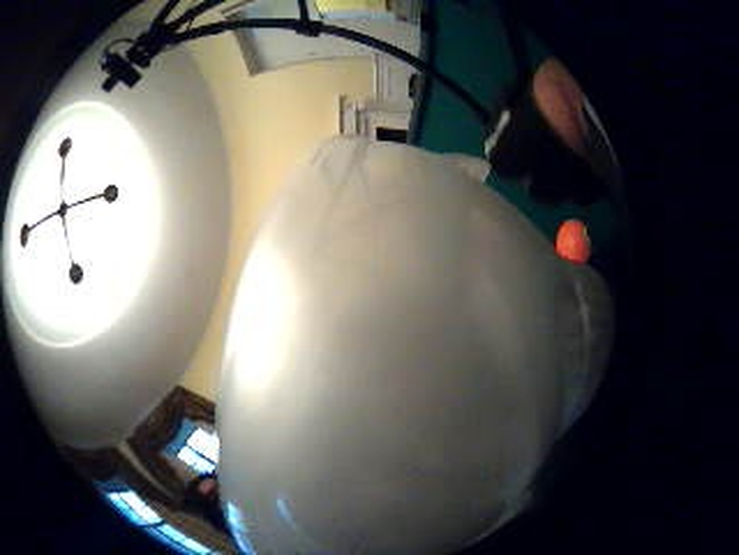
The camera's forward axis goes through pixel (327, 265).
The surface at (391, 126) or the surface at (195, 350): which one is nearer the camera?
The surface at (391, 126)
Tell me the distance from the viewpoint to the surface at (252, 123). In feet, please.
Approx. 8 feet
I want to know how far the surface at (262, 139) is from the camera. In feet, please.
Approx. 8 feet
Give the depth of the surface at (234, 230) relative to the camera. In feet, please.
Approx. 12 feet
What is the distance between the camera and the surface at (255, 216)? In feet, please.
Approx. 11 feet
